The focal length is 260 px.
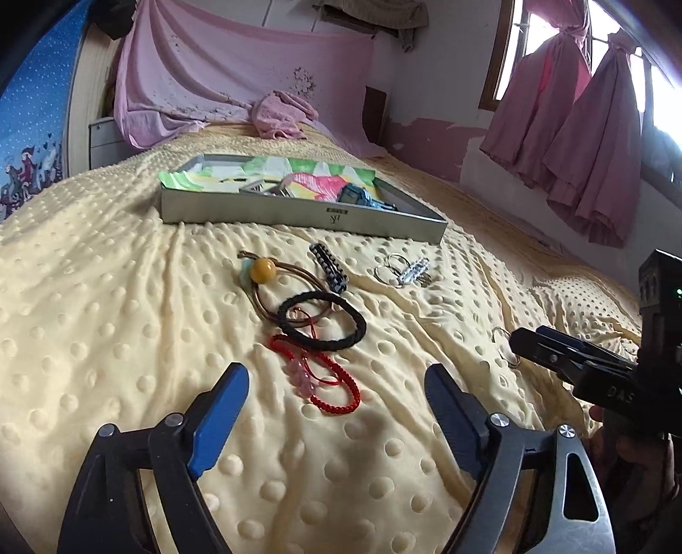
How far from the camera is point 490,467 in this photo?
0.049 metres

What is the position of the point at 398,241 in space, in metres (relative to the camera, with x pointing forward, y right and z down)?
(0.288, 0.070, -0.062)

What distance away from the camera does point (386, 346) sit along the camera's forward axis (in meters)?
0.157

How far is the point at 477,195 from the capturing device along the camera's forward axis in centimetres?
110.9

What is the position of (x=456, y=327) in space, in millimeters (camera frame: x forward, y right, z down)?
(183, 90, 23)

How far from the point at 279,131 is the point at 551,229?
122.1 cm

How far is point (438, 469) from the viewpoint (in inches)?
4.00

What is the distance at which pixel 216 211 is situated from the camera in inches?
8.68

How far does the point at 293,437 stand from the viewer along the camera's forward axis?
0.338 feet

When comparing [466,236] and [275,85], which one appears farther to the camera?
[275,85]

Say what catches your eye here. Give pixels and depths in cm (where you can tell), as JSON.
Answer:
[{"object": "pink cloth", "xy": [281, 113], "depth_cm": 104.6}, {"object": "yellow bead", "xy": [263, 269], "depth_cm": 16.9}, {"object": "black-and-white clip", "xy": [328, 267], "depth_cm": 21.0}, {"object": "red braided bracelet", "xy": [330, 379]}, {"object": "white chain", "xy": [407, 275]}, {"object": "black braided hair tie", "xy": [323, 321]}]

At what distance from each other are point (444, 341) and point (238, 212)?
0.691ft

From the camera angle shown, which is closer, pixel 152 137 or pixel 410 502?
pixel 410 502

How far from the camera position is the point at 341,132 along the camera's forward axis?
1.523 meters

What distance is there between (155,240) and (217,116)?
1265mm

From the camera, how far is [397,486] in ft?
0.298

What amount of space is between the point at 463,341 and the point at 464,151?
1371 mm

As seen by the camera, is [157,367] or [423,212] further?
[423,212]
